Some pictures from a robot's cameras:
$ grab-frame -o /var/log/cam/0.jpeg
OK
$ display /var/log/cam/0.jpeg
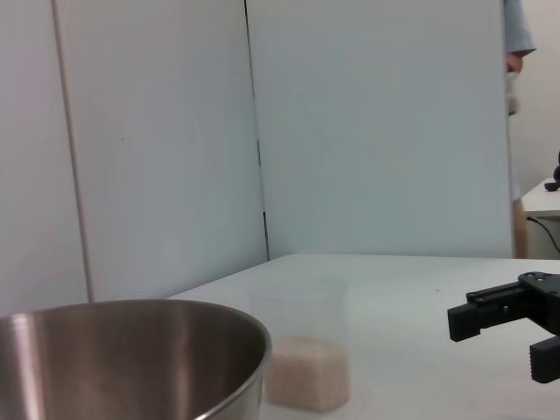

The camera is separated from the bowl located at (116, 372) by 32.2cm.
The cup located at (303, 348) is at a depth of 36.7cm.
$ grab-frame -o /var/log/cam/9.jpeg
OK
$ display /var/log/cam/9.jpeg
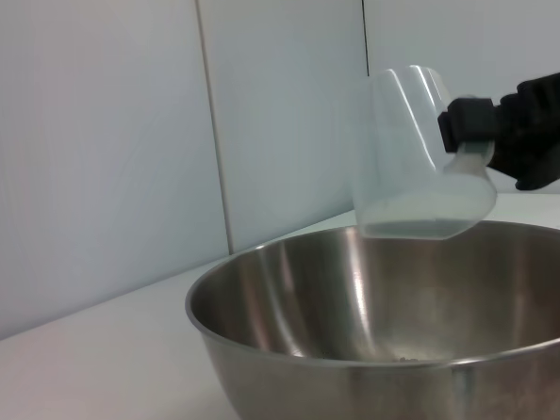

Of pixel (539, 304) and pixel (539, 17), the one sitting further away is pixel (539, 17).
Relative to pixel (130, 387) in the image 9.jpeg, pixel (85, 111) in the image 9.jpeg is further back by 18.7cm.
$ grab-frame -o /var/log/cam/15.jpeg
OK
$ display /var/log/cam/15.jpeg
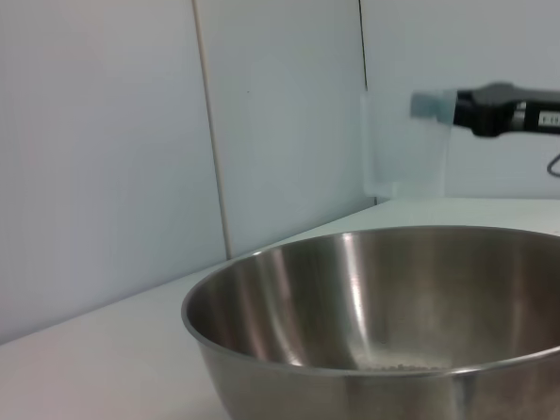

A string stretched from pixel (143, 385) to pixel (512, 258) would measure 26.5cm.
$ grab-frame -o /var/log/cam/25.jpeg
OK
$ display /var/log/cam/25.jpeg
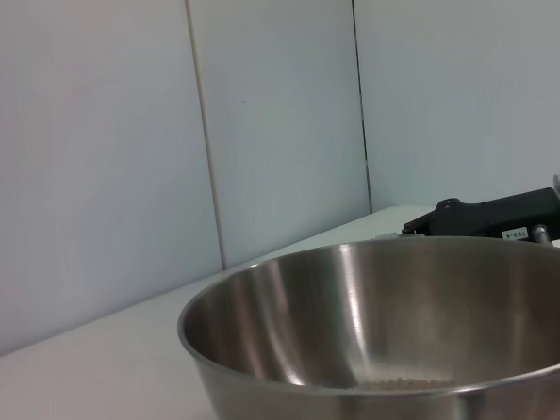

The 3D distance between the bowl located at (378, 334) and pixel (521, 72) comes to 57.9cm.
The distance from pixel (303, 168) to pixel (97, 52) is 36.6cm.
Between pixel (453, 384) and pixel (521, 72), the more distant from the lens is pixel (521, 72).
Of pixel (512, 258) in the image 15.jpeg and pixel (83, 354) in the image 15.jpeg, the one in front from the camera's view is pixel (512, 258) in the image 15.jpeg.
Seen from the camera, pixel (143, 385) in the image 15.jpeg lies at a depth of 41.3cm.
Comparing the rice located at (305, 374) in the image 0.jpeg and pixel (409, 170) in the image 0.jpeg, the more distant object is pixel (409, 170) in the image 0.jpeg.
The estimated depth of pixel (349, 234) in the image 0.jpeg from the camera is 90.5cm.
